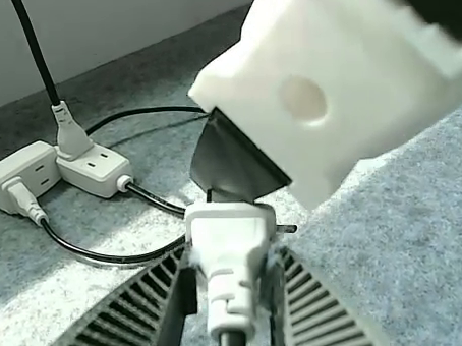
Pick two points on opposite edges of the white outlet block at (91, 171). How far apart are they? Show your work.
Actual size ≈ 3.5 cm
Endpoints: (82, 190), (103, 148)
Size in pixels = √((103 - 82)² + (190 - 148)²) = 47 px
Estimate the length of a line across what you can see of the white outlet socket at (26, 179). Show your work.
Actual size ≈ 3.6 cm
Endpoints: (11, 155), (37, 196)
Size in pixels = √((37 - 11)² + (196 - 155)²) = 49 px
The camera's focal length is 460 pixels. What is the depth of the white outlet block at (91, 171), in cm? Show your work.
Depth = focal length × actual size / size in pixels = 460 × 3.5 / 47 = 34.3 cm
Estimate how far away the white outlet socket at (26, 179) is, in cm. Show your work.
Depth = focal length × actual size / size in pixels = 460 × 3.6 / 49 = 33.8 cm
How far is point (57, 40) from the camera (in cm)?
45.1
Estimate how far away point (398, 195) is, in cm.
31.8
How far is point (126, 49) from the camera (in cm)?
50.2
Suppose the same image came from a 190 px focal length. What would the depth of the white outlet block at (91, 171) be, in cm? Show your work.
Depth = focal length × actual size / size in pixels = 190 × 3.5 / 47 = 14.1 cm
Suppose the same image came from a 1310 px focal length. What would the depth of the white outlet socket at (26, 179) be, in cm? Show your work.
Depth = focal length × actual size / size in pixels = 1310 × 3.6 / 49 = 96.2 cm
